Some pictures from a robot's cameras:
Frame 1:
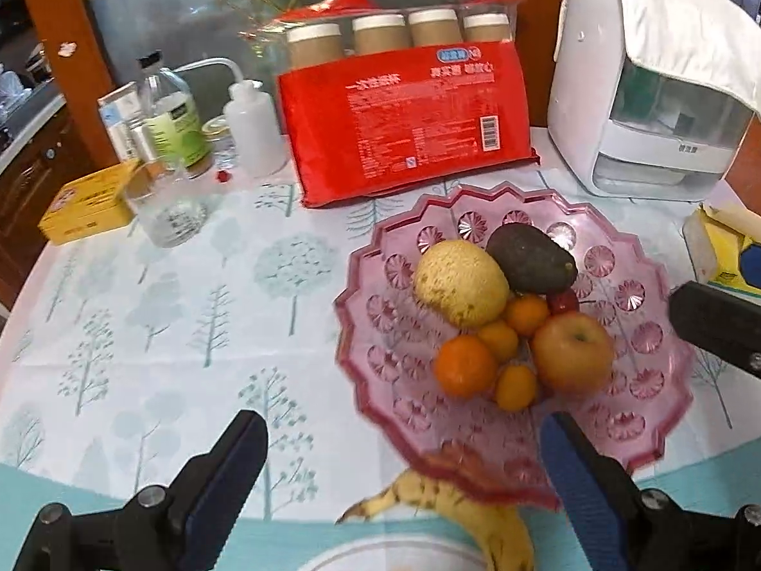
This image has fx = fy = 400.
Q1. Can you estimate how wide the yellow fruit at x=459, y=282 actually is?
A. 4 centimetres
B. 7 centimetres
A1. B

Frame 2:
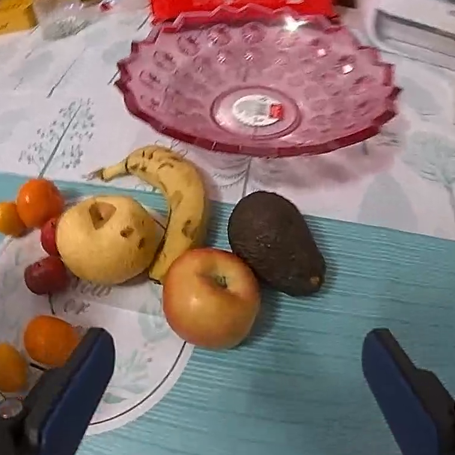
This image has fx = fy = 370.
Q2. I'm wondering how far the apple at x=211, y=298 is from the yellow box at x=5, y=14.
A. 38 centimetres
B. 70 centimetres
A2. B

